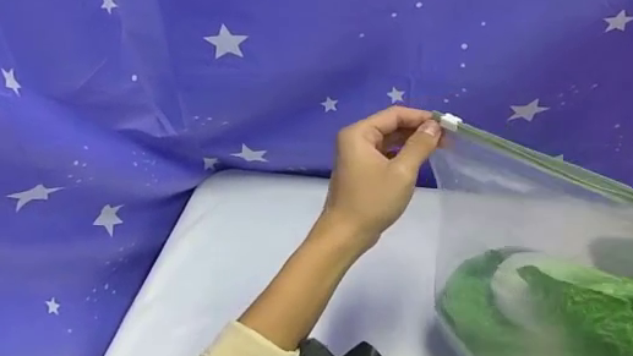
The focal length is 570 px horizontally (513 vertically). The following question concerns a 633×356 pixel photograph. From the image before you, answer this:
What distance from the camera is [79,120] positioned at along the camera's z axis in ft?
1.920

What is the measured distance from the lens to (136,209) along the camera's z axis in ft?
2.372

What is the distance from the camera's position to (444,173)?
1.473 feet

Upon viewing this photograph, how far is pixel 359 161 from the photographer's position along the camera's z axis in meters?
0.407

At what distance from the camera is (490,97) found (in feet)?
2.049

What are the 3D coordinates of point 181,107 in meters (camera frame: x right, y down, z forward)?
(-0.152, -0.090, 0.666)

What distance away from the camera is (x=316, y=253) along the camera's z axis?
0.396 metres

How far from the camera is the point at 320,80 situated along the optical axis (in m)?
0.646

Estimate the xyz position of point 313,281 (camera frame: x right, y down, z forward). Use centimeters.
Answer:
(-0.1, 7.8, 39.6)

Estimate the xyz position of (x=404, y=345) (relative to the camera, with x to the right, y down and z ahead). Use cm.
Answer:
(9.3, 19.7, 60.8)

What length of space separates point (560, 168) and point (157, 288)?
1.569 ft

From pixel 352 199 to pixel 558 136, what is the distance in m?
0.385

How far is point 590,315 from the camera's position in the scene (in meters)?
0.380

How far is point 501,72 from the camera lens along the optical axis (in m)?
0.596
